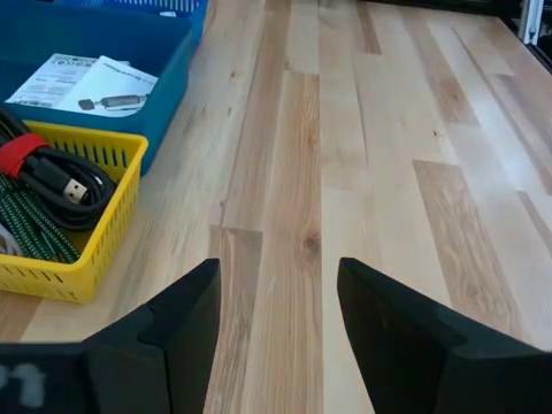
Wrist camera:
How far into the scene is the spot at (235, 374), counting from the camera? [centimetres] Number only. 20.8
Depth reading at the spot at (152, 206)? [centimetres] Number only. 28.5
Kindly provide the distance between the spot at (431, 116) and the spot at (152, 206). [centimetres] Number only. 31.7
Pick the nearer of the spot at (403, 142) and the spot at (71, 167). spot at (71, 167)
